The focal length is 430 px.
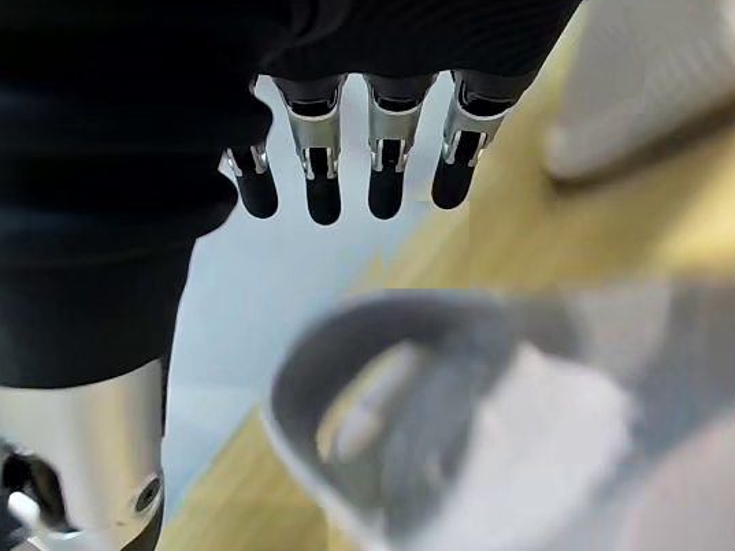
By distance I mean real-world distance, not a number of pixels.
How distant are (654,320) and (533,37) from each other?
0.150 metres

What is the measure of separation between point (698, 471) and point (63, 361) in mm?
201

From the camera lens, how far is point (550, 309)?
19.4 centimetres

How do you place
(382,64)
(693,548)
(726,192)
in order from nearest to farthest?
(382,64), (693,548), (726,192)

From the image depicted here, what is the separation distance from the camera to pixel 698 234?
0.232 m

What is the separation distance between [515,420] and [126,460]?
0.156m

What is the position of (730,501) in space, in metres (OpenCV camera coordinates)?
(0.128, 0.080, 0.152)

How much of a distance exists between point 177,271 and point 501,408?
0.525 ft

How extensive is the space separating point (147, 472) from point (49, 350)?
32mm

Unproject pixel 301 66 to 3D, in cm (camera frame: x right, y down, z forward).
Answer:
(-1.1, -3.6, 7.5)

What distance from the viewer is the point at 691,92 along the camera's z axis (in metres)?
0.226

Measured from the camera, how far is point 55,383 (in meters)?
0.061

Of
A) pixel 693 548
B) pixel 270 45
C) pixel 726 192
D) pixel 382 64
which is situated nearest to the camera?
pixel 270 45

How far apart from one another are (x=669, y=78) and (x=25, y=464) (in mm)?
297

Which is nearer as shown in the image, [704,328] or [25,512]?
[25,512]

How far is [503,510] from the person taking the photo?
0.171m

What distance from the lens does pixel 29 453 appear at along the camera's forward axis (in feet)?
0.209

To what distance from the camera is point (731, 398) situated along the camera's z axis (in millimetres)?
163

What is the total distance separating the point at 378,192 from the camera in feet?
0.555

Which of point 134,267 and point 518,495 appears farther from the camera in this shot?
point 518,495

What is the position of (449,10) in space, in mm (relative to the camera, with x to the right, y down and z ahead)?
(12, -39, 65)

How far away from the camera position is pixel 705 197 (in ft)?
0.772
